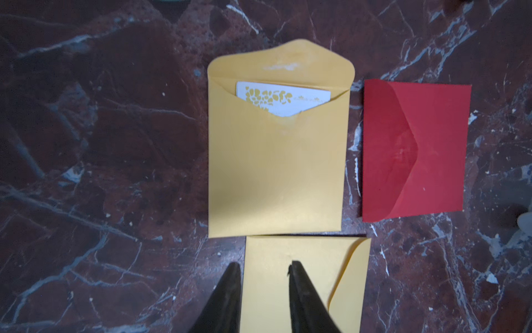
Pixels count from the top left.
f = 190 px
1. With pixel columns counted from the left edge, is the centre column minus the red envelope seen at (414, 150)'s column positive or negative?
negative
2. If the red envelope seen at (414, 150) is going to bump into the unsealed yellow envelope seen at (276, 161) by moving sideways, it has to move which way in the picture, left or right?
left
